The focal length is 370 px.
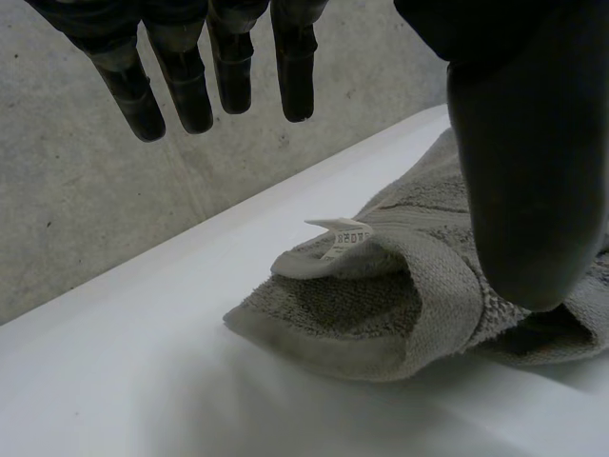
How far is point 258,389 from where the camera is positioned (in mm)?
242

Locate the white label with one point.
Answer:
(342, 239)

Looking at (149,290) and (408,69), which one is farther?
(408,69)

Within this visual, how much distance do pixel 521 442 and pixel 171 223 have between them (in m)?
0.58

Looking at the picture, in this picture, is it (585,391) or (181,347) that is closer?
(585,391)

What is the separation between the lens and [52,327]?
44.1cm

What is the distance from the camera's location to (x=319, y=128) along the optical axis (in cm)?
78.4

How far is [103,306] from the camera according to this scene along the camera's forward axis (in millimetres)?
450

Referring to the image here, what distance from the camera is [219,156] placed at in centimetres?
66.7

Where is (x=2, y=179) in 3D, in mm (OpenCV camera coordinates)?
(-408, -70, 499)

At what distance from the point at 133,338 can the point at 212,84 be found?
465mm

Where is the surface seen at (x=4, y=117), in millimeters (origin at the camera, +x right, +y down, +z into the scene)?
(-402, -153, 495)

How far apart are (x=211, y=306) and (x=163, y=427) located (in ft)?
0.44

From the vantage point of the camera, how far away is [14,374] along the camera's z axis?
36.2 centimetres

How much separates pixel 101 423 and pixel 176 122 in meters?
0.49

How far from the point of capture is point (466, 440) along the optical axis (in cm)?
17.2

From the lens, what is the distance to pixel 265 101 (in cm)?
71.1

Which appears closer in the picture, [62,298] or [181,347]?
[181,347]
